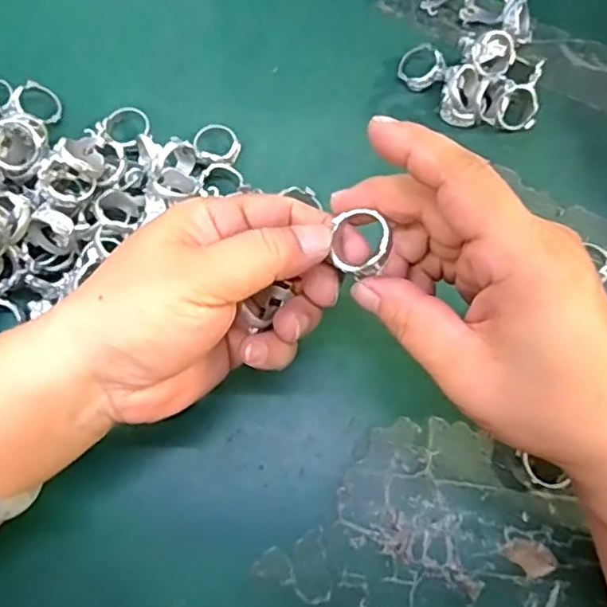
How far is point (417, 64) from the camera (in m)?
0.350
